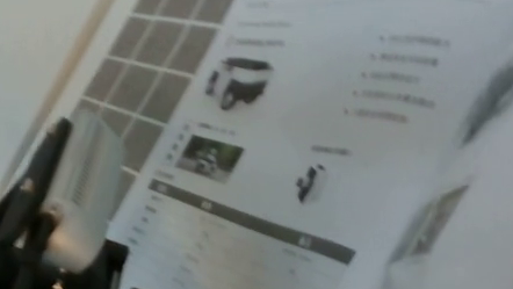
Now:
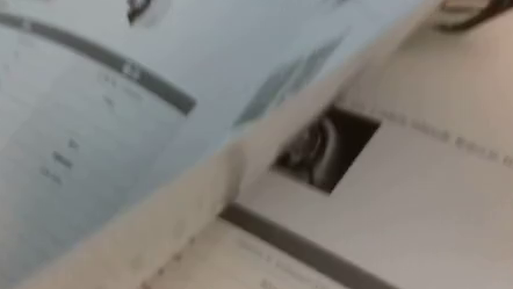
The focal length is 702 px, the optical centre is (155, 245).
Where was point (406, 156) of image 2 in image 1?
out of view
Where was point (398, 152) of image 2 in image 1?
out of view
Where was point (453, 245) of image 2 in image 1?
out of view
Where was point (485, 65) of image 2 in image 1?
out of view
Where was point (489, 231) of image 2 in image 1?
out of view
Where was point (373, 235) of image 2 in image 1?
out of view
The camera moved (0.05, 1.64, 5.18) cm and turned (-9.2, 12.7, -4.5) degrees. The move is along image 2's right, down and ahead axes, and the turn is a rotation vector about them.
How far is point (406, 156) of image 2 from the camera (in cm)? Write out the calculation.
Same point in image 1: out of view, so can't triangulate
Depth ≈ 22.8 cm
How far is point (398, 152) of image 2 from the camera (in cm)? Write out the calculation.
Same point in image 1: out of view, so can't triangulate
Depth ≈ 23.0 cm
